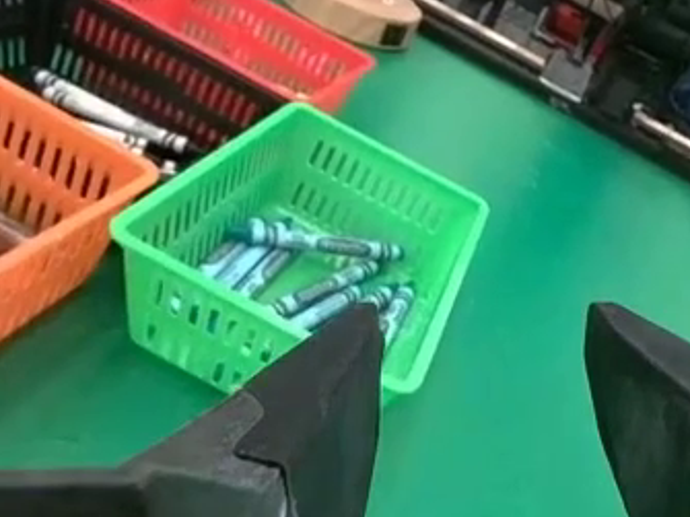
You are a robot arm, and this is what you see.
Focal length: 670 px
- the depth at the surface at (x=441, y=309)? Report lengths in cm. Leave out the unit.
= 25.4
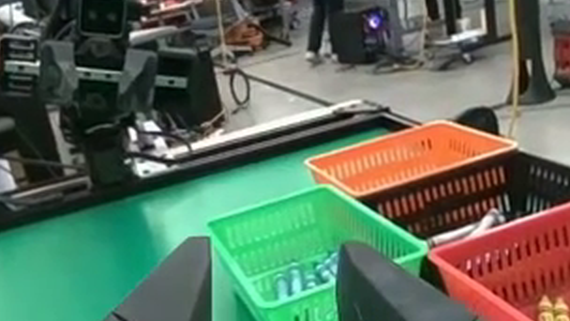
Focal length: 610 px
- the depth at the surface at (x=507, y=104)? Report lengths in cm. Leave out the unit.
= 280.8
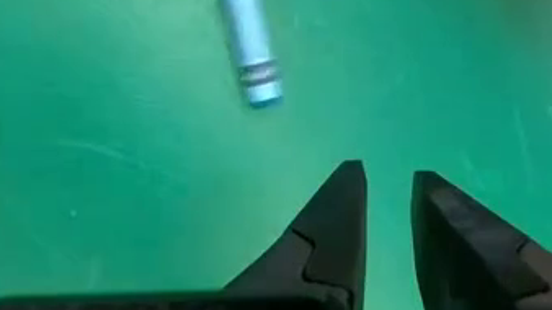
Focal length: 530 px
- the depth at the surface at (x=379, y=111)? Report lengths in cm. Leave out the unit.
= 19.5
